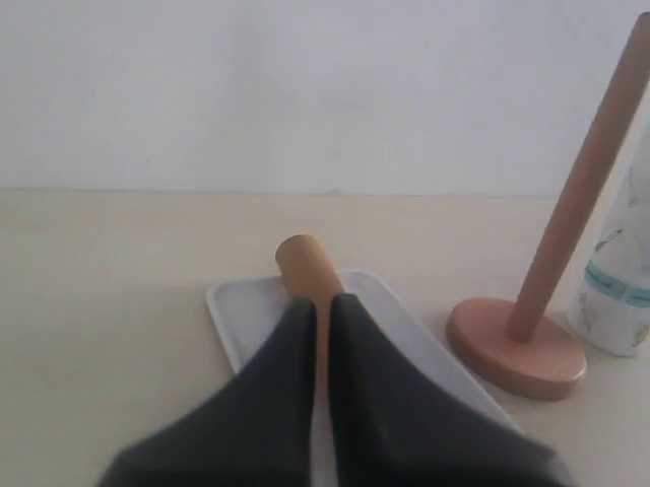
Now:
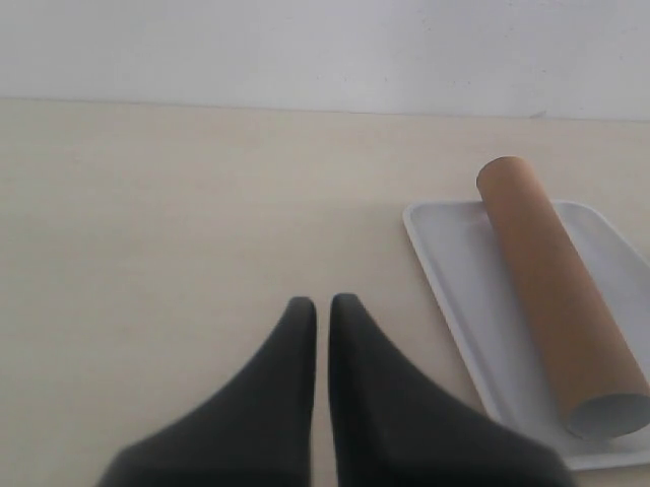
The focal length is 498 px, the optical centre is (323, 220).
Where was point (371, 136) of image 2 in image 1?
[176, 215]
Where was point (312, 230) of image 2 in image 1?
[105, 321]
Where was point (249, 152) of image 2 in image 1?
[34, 238]
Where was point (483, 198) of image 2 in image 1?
[282, 272]
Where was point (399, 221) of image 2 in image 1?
[202, 302]
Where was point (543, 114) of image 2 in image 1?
[337, 190]
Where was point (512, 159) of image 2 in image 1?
[305, 237]
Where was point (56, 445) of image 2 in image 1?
out of view
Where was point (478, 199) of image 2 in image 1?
[278, 273]
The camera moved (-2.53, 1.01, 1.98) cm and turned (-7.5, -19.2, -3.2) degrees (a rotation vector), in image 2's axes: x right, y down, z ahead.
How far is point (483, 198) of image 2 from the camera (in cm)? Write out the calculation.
Match in image 1: (282, 272)
Lens distortion: small
Corrected for the turn = (282, 272) rotated by (7.5, 19.2, 3.2) degrees = (451, 209)
Parallax in x = 451 - 483 = -32 px
Pixels from centre = 451 - 323 = 128 px
Depth = (focal length * move right - pixels from centre * move ahead) / parallax = (498 * (-2.53) - 128 * 1.98) / (-32) = (-1259.94 - 253.44) / (-32) = -1513.38 / (-32) = 47.3 cm
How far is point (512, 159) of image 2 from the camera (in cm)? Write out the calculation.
Match in image 1: (305, 237)
Lens distortion: small
Corrected for the turn = (305, 237) rotated by (7.5, 19.2, 3.2) degrees = (478, 174)
Parallax in x = 478 - 512 = -34 px
Pixels from centre = 478 - 323 = 155 px
Depth = (focal length * move right - pixels from centre * move ahead) / parallax = (498 * (-2.53) - 155 * 1.98) / (-34) = (-1259.94 - 306.9) / (-34) = -1566.84 / (-34) = 46.1 cm
